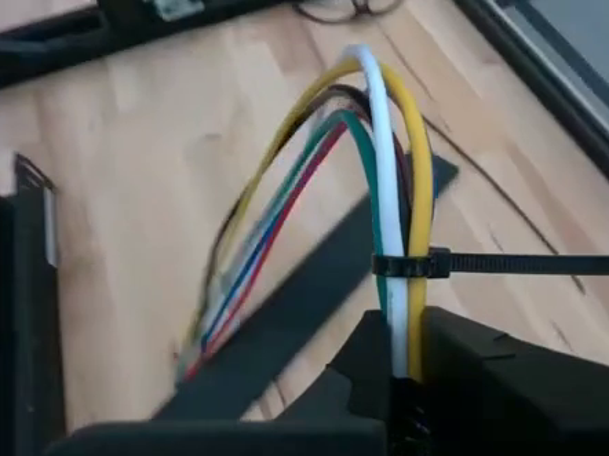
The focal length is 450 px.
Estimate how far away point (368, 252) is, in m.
0.384
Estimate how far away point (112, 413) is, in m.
0.335
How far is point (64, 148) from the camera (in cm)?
45.8
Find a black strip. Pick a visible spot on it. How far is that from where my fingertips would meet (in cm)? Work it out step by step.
Where the fingertips would meet: at (395, 326), depth ≈ 10.9 cm
Black strip: at (217, 394), depth ≈ 33.5 cm
Forward = object depth − fingertip depth = 33.5 − 10.9 = 22.6 cm
Right of the fingertips ≈ -11.2 cm
Down from the fingertips ≈ 9.0 cm
Straight-line distance = √(forward² + right² + down²) = √(22.6² + (-11.2)² + 9.0²) = 26.8 cm
